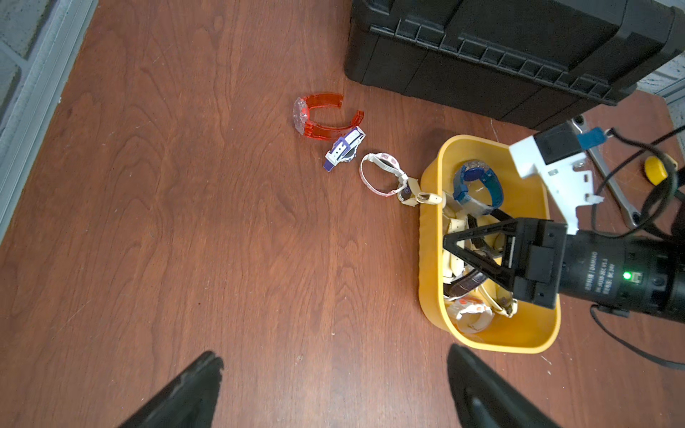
- wrist camera vertical offset from the gripper axis to the toolbox seen at 500,48
[cm] Return JSON. Positive means down.
- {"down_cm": -13.0}
- how far ahead along the gripper direction is the toolbox seen at 500,48
[cm] Return JSON.
- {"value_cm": 29.5}
- can u tell if the toolbox seen at 500,48 is left or right of gripper
Return JSON.
- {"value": "right"}
